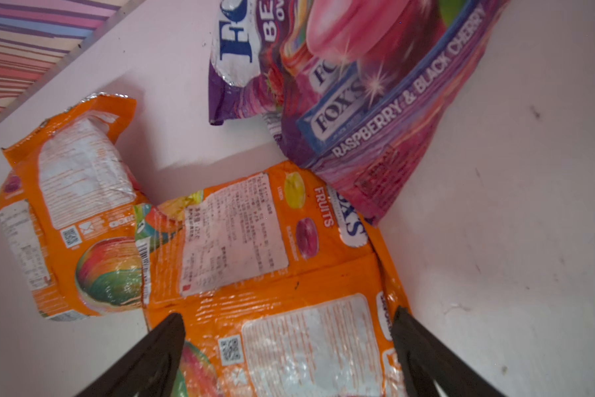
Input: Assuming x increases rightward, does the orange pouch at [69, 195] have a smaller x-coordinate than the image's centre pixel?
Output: Yes.
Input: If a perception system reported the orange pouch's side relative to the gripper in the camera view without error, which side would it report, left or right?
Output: Left.
